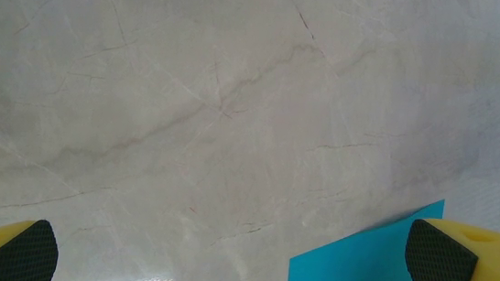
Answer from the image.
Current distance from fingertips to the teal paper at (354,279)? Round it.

Approximately 21 cm.

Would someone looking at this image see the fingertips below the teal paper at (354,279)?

No.

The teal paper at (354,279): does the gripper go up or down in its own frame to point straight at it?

Down.

